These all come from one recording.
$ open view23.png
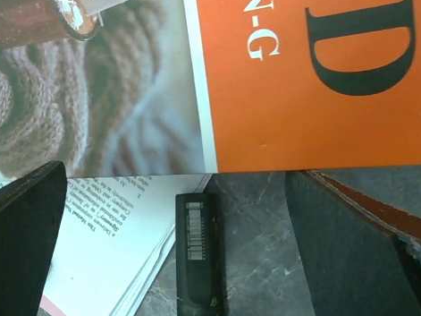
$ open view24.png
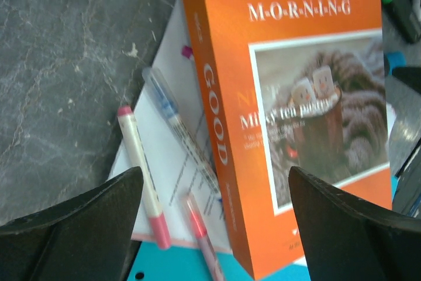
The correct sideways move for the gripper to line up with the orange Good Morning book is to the right.
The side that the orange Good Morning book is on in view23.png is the left.
